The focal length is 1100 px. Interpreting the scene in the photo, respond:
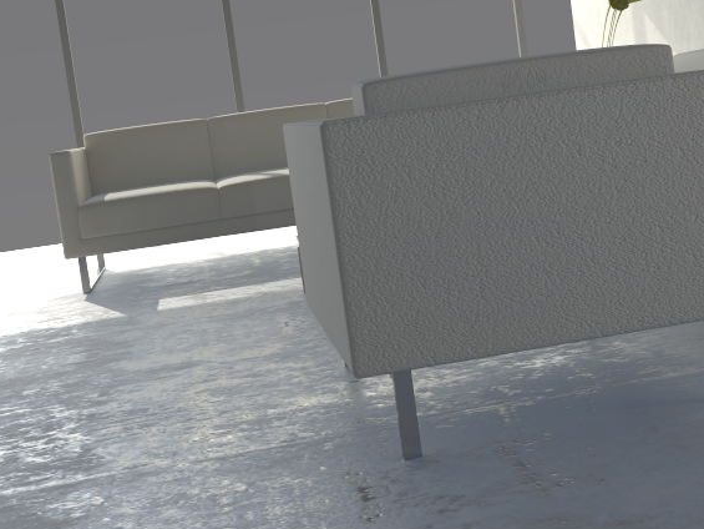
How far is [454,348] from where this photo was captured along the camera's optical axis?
6.23 ft

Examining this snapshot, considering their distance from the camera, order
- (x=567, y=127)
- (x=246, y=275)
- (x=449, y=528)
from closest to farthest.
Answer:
(x=449, y=528)
(x=567, y=127)
(x=246, y=275)

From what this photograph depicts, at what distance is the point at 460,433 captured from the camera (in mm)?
2030

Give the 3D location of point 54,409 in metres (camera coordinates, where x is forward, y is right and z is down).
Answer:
(2.64, -0.70, 0.34)

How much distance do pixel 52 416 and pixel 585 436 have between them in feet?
4.19

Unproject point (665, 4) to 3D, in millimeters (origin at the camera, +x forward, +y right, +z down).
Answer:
(5036, 1457, -1204)

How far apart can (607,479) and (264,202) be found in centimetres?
306

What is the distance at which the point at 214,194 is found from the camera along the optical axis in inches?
180

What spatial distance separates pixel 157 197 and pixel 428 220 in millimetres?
2849

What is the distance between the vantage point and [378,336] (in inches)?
73.9

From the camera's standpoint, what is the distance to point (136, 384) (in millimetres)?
2783

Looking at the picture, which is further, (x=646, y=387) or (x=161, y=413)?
(x=161, y=413)

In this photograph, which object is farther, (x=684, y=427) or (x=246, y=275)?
(x=246, y=275)

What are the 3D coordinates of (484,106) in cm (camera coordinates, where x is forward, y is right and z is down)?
(186, 22, -27)

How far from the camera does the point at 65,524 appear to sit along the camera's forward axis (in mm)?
1842

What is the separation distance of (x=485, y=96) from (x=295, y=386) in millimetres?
922

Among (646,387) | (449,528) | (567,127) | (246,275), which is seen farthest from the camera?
(246,275)

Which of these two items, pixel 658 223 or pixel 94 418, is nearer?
pixel 658 223

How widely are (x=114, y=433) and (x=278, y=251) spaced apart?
280cm

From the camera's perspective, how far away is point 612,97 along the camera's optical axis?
189 cm

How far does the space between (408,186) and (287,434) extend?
0.60 m

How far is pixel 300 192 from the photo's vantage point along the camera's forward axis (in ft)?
7.75

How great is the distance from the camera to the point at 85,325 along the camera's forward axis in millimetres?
3794
